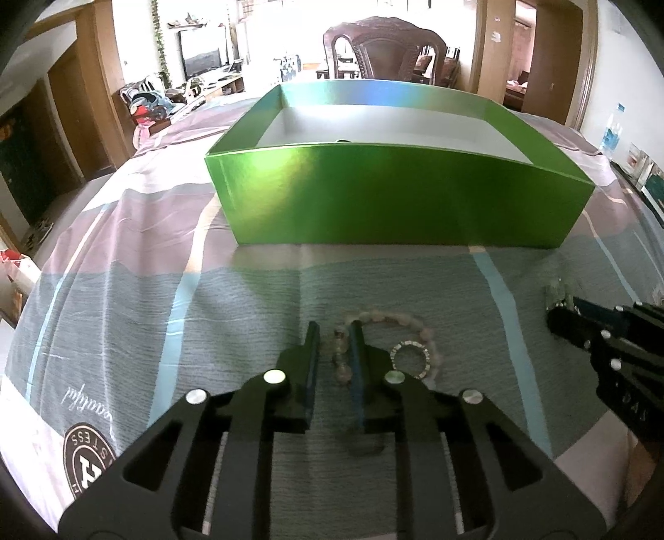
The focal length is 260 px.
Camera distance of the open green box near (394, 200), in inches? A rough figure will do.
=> 6 inches.
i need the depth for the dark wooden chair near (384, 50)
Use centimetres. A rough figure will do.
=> 66 centimetres.
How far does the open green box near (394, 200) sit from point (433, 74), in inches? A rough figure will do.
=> 36 inches.
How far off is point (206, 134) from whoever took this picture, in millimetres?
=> 339 millimetres.
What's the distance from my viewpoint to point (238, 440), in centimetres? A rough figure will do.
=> 5 centimetres.
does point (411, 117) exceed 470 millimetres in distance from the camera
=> Nope.
